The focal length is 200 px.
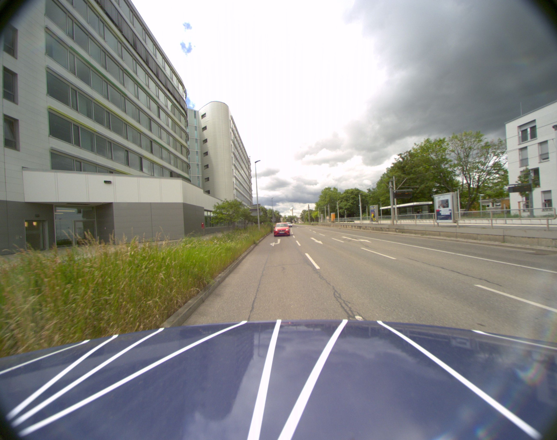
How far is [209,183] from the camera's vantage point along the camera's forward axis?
49472mm

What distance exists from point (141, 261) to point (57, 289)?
1.14 metres

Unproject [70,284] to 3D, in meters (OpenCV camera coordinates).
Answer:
(-2.55, 0.76, 2.39)

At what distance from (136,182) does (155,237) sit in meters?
5.02

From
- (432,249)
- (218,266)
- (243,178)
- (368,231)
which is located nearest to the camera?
(218,266)

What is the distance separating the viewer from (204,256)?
18.7 feet

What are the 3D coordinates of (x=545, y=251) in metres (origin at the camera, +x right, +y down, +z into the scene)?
(10.45, 1.15, 7.69)

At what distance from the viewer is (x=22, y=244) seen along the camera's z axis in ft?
44.2

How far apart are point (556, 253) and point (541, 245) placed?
47 centimetres

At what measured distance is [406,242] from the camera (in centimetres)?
1396

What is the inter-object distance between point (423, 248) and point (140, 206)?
21.3 meters

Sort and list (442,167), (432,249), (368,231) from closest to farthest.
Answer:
(432,249) < (368,231) < (442,167)

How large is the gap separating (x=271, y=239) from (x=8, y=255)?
1782cm

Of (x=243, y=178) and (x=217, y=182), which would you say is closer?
(x=217, y=182)

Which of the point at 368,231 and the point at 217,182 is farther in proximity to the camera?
the point at 217,182

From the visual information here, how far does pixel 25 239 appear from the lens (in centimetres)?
1365

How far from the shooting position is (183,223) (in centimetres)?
1892

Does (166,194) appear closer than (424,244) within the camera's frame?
No

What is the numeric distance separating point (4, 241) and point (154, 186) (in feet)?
30.6

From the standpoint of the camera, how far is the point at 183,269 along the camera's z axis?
4112mm

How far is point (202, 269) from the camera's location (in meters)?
4.67

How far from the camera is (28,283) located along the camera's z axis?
2.16 metres

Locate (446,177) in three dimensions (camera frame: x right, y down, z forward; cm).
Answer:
(3896, -1036, 4558)
